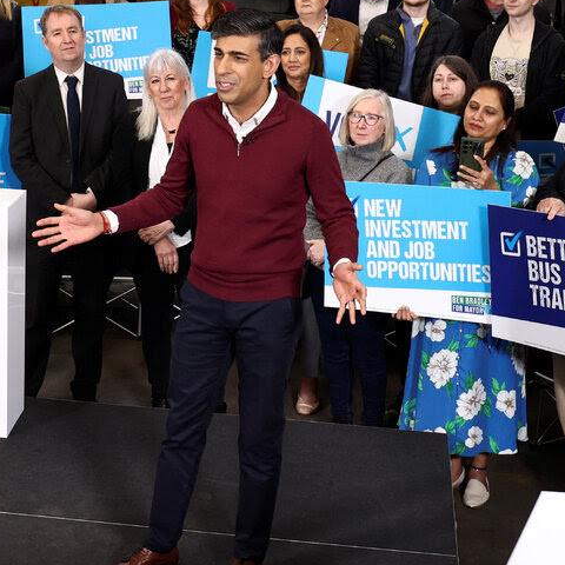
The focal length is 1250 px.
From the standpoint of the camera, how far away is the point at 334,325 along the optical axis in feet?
20.0

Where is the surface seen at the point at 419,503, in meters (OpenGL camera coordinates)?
(0.55, -0.88, -5.01)

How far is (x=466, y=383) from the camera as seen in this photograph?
568cm

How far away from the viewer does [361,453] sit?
17.9ft

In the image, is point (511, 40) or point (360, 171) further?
point (511, 40)

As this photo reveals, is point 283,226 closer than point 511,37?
Yes

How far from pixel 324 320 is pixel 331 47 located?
2216 millimetres

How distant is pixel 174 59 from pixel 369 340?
63.9 inches

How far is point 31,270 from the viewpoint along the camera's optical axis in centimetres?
597

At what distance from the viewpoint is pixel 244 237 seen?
4104 mm

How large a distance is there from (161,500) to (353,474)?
1184mm

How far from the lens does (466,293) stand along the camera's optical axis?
219 inches

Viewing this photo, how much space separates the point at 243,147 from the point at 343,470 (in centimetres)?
176

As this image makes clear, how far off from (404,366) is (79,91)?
8.56 feet

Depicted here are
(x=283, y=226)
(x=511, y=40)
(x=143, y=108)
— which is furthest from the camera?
(x=511, y=40)

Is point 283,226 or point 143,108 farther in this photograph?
point 143,108

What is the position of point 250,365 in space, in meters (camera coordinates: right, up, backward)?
(-0.11, -0.28, -4.20)

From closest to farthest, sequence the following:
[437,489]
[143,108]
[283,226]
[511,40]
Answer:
[283,226], [437,489], [143,108], [511,40]

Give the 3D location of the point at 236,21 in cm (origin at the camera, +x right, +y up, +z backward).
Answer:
(-15, 84, -401)

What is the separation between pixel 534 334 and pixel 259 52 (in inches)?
75.7

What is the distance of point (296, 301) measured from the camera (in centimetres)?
421

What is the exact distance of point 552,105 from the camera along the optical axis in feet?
23.8

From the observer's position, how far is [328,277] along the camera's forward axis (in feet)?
18.8
